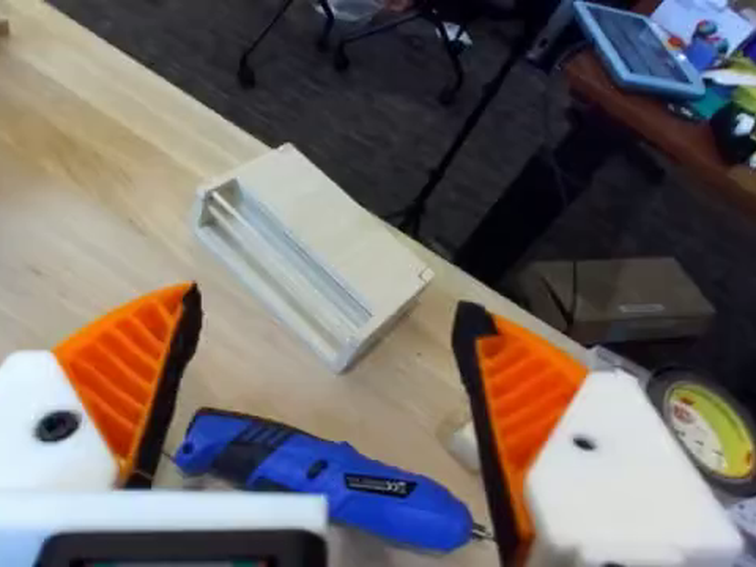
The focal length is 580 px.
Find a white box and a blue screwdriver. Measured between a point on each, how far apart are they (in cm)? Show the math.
White box: pixel (309, 268), depth ≈ 47.7 cm
Blue screwdriver: pixel (325, 473), depth ≈ 37.3 cm
Gap in the image plane ≈ 13.4 cm
Depth gap = 47.7 - 37.3 = 10.4 cm
Distance = √(gap in the image plane² + depth gap²) = √(13.4² + 10.4²) = 17.0 cm
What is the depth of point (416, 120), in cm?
231.1
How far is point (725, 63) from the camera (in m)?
1.365
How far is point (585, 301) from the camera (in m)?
1.789
